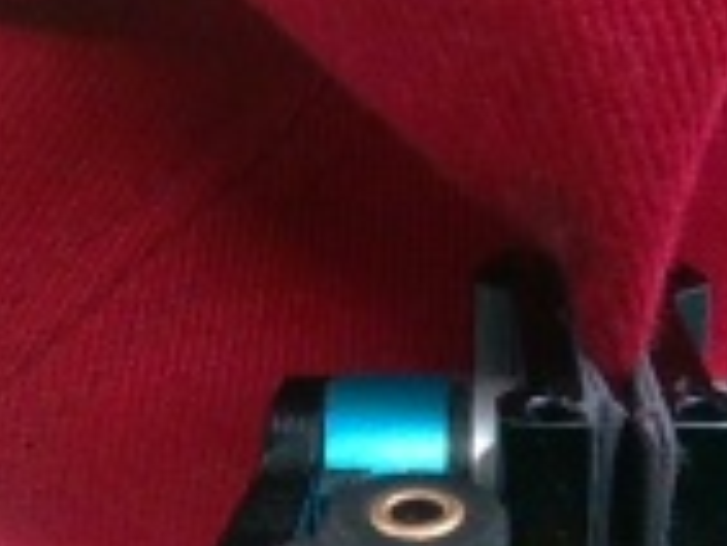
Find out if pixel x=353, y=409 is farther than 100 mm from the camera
No
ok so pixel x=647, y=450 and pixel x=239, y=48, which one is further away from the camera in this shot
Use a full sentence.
Between pixel x=239, y=48 and pixel x=647, y=450, the one that lies farther from the camera is pixel x=239, y=48.
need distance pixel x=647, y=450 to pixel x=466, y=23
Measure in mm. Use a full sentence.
The distance separating pixel x=647, y=450 and pixel x=466, y=23 is roughly 42 mm.
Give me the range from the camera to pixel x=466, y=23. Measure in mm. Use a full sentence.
Looking through the camera, pixel x=466, y=23 is about 99 mm away.
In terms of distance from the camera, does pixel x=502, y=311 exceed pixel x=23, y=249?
No
